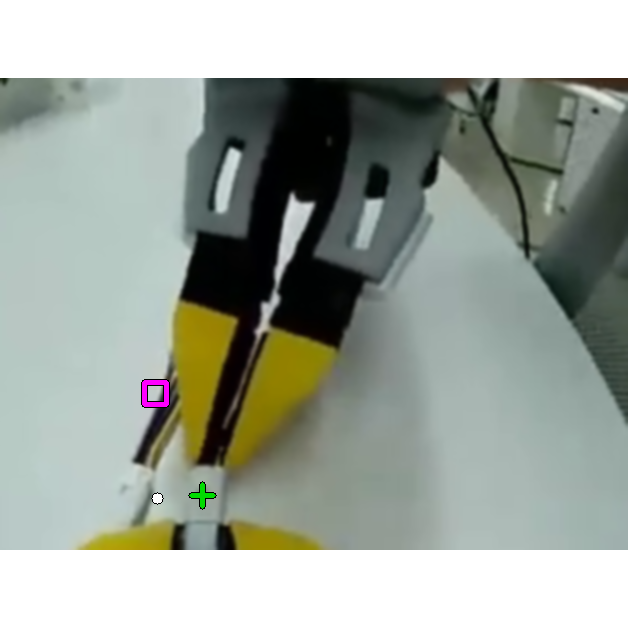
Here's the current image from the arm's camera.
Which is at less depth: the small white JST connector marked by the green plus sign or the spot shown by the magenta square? the small white JST connector marked by the green plus sign
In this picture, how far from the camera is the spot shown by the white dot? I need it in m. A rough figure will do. 0.14 meters
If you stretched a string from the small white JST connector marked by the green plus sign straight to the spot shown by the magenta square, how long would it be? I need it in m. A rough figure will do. 0.06 meters
